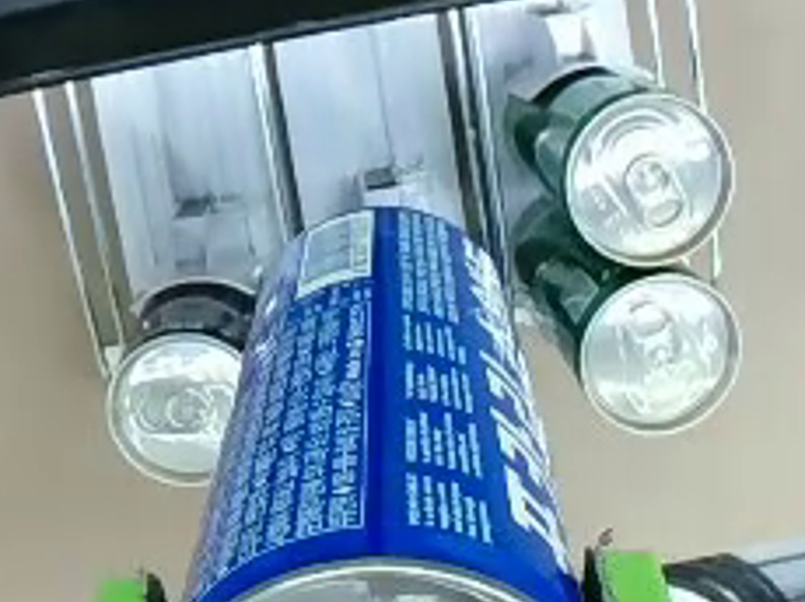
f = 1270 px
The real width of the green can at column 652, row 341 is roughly 0.040 meters.
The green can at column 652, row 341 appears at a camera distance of 0.373 meters.
